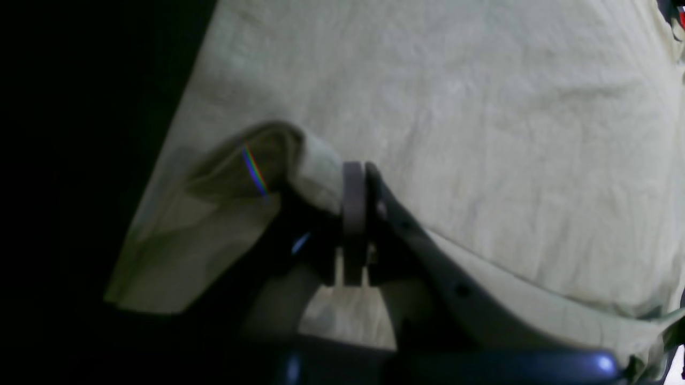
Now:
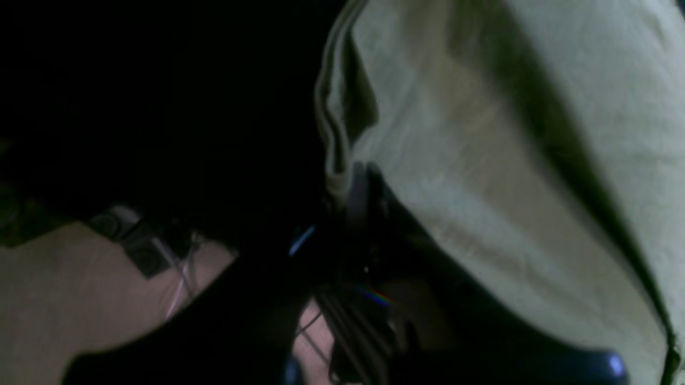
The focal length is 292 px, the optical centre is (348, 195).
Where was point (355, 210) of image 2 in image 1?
moved
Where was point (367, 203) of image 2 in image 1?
on the gripper
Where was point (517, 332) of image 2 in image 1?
on the gripper
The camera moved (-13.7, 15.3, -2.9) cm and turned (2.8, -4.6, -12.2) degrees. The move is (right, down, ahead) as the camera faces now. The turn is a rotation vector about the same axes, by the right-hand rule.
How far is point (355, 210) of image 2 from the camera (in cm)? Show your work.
Same point in image 1: it moved, so can't triangulate
Estimated depth ~ 9.8 cm
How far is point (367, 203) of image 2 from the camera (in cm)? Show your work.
Same point in image 1: it moves with the camera, so can't triangulate
Estimated depth ~ 9.9 cm
